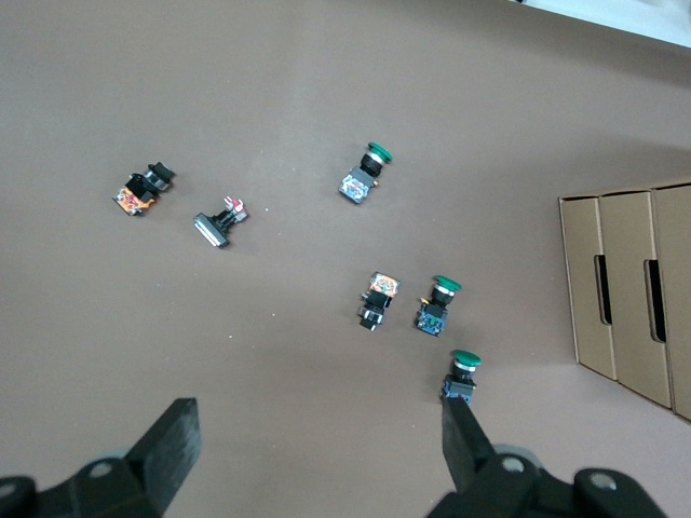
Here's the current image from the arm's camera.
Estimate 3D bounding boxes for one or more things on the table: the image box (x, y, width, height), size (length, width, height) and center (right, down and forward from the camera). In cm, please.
small toy robot: [113, 162, 61, 54], [7.7, 4.0, 2.9], [-26.3, -9.4, 55.3] cm
small toy robot: [194, 196, 54, 52], [6.4, 5.2, 3.0], [-15.9, -5.0, 55.8] cm
small toy robot: [339, 142, 53, 62], [7.9, 3.8, 2.5], [2.7, -11.4, 56.3] cm
small toy robot: [358, 272, 41, 59], [7.5, 3.9, 2.4], [4.1, 5.8, 57.4] cm
small toy robot: [417, 275, 45, 62], [7.9, 3.7, 2.5], [12.5, 6.3, 57.6] cm

